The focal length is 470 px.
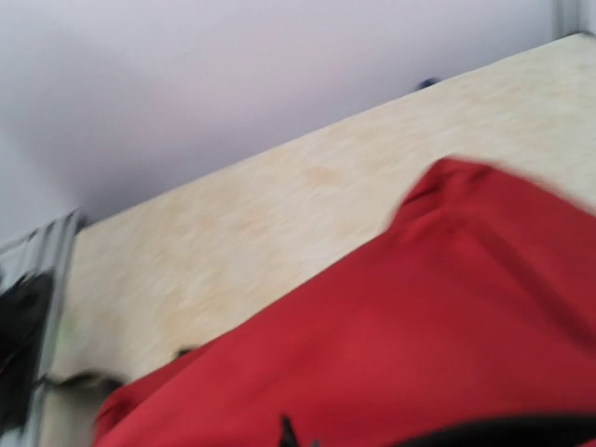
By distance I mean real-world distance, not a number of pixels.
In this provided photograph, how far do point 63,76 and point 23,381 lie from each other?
1.103ft

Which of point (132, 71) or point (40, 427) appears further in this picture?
point (132, 71)

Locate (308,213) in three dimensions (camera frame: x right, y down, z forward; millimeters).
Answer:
(15, -10, 455)

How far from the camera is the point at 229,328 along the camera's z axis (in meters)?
0.38

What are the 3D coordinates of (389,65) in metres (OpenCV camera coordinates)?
(0.125, -0.205, 0.593)

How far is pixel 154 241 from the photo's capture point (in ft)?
1.65

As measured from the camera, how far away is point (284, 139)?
62.3cm

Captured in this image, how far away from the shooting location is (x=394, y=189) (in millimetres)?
441

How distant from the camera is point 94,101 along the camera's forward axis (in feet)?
1.75

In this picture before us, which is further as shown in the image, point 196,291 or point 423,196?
point 196,291

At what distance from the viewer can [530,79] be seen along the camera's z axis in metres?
0.51

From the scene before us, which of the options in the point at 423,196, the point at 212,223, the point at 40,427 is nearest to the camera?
the point at 423,196

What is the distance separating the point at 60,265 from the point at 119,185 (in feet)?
0.45

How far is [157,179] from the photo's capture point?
0.62 meters

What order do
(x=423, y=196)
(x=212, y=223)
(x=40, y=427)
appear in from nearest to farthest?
(x=423, y=196) < (x=40, y=427) < (x=212, y=223)

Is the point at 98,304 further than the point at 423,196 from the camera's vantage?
Yes

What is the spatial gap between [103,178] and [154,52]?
182mm

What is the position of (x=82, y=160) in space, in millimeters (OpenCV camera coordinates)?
(-269, -81, 574)

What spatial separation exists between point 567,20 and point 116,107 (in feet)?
2.02

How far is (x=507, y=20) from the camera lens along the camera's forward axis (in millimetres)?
586

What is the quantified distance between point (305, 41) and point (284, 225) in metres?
0.24

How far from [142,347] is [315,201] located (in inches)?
8.35

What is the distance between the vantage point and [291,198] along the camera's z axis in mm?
480
